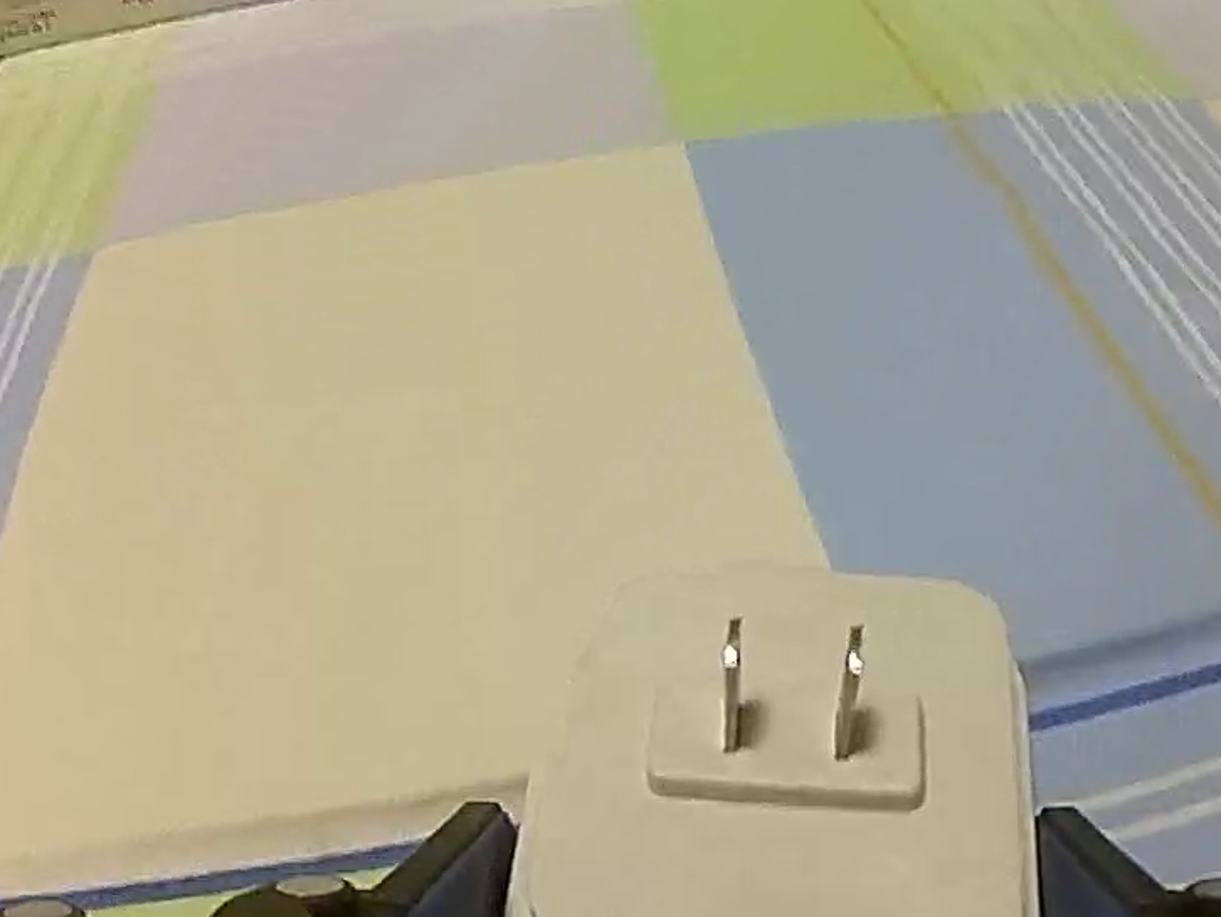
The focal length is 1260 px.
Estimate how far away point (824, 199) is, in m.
0.280
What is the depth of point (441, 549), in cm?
20.3
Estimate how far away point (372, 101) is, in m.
0.312
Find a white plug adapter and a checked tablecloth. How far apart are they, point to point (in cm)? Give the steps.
White plug adapter: pixel (781, 803), depth ≈ 13.4 cm
Checked tablecloth: pixel (397, 397), depth ≈ 22.8 cm
Gap in the image plane ≈ 9.0 cm
Depth gap = 22.8 − 13.4 = 9.4 cm
Straight-line distance = √(gap in the image plane² + depth gap²) = √(9.0² + 9.4²) = 13.0 cm
